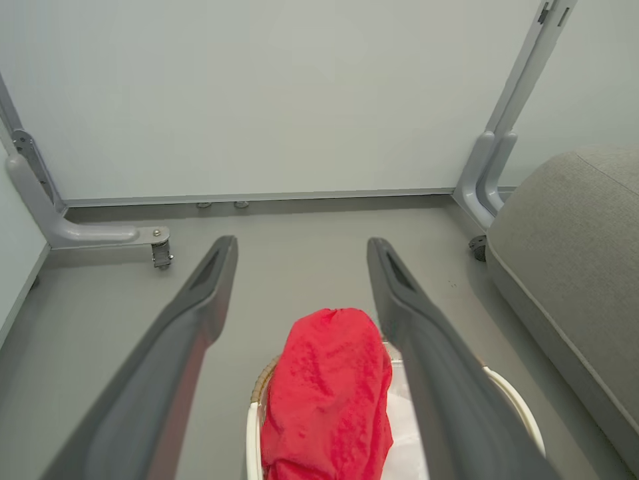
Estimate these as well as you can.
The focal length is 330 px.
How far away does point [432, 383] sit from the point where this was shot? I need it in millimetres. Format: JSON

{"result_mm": 66}

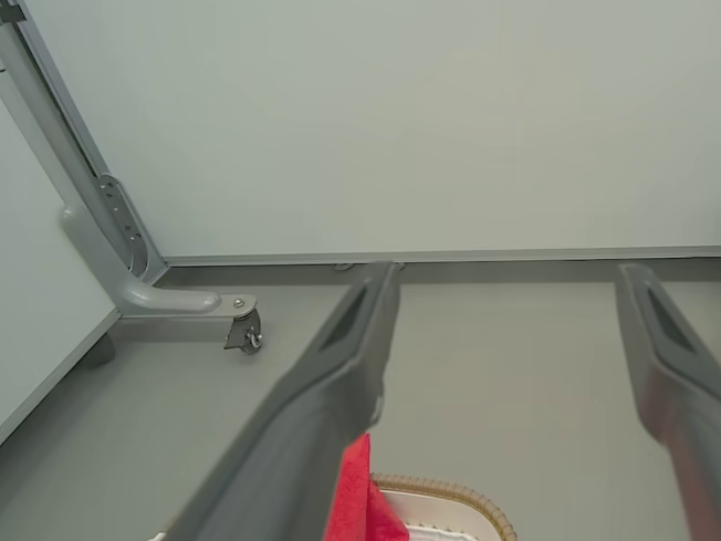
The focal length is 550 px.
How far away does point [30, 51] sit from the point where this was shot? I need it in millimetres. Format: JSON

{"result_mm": 815}

